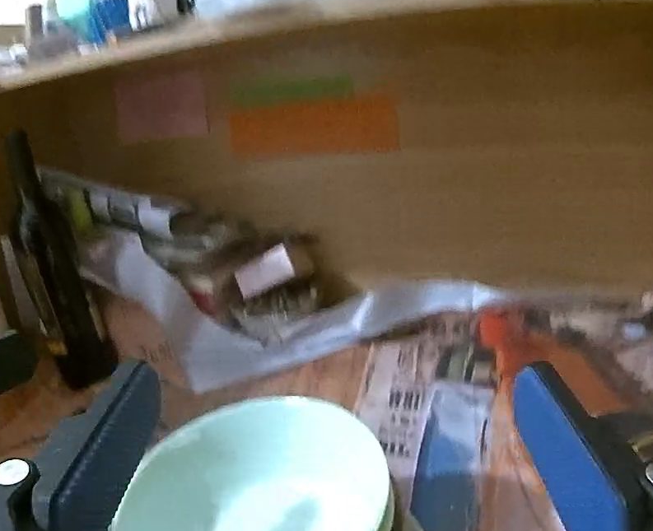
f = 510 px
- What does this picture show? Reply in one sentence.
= A gripper reaches towards pale green bowls on a newspaper-covered wooden shelf, with a dark bottle and some packaged items behind.
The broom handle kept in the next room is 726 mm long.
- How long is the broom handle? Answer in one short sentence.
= The broom handle is 726 mm long.
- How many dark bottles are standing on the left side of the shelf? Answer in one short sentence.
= There is one dark bottle.
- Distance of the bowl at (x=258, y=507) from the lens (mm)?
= 265
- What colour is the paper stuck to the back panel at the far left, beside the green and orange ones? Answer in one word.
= Pink
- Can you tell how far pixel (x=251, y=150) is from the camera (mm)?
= 595
